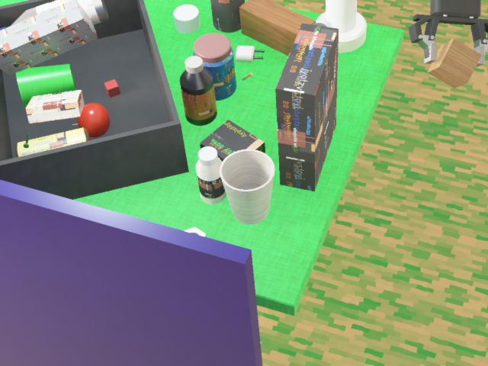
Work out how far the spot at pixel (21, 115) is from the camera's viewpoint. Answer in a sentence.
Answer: The camera sees the spot at pixel (21, 115) at a depth of 5.2 feet.
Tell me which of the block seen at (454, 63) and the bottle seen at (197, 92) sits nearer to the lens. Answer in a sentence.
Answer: Between the block seen at (454, 63) and the bottle seen at (197, 92), the one more in the foreground is the block.
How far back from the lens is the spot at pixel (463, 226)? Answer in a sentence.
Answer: The distance from the camera to the spot at pixel (463, 226) is 7.3 feet.
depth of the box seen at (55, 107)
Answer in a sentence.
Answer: The box seen at (55, 107) has a depth from the camera of 4.7 feet.
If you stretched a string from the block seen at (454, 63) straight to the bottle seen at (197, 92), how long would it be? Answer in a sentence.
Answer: The distance separating the block seen at (454, 63) and the bottle seen at (197, 92) is roughly 1.8 feet.
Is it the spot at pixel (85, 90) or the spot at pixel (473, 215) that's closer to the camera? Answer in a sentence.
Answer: Comparing how far the spot at pixel (85, 90) and the spot at pixel (473, 215) are from the camera, the nearer is the spot at pixel (85, 90).
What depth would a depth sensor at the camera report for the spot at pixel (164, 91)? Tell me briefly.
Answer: The spot at pixel (164, 91) sits 4.8 feet from the camera.
